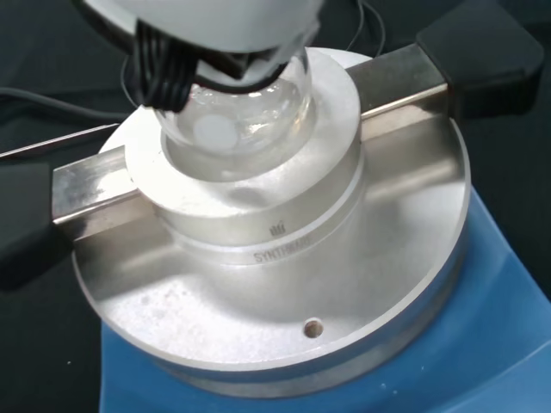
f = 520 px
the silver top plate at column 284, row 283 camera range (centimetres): 16.3
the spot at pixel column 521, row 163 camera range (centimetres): 28.4
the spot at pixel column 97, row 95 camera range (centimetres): 38.6
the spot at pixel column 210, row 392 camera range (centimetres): 17.6
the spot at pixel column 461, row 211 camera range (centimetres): 16.8
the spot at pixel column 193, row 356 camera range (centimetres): 15.6
